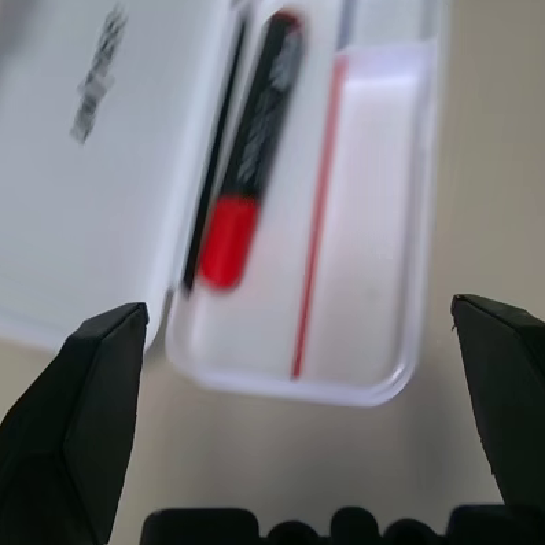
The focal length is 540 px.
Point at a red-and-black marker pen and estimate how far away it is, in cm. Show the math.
Pixel: (247, 173)
Edge pixels: (233, 145), (273, 155)
Size in pixels = sqrt((273 - 233)**2 + (155 - 145)**2) = 41 px
Actual size ~ 1.6 cm
Distance = focal length * actual size / size in pixels = 540 * 1.6 / 41 = 21.1 cm
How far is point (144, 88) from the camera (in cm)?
20.7
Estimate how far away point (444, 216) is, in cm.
19.8
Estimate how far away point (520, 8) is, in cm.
22.1
